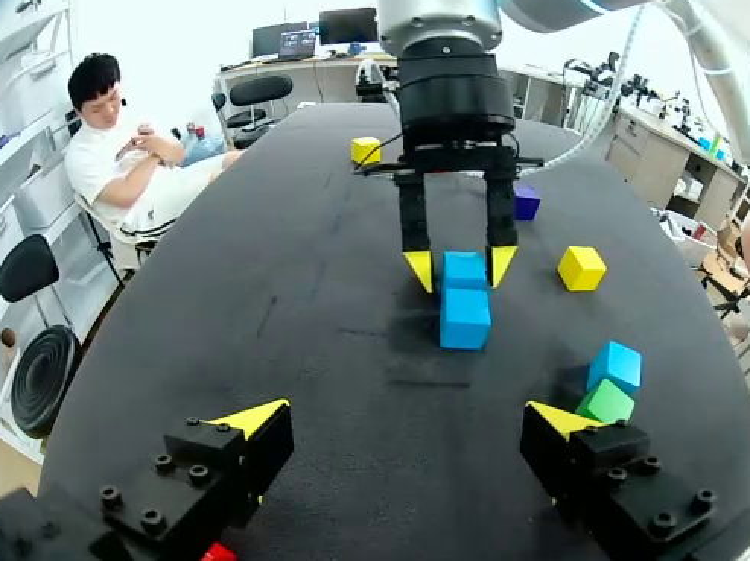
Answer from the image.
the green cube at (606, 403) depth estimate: 16.1 cm
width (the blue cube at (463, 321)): 3.4 cm
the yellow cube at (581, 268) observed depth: 24.7 cm
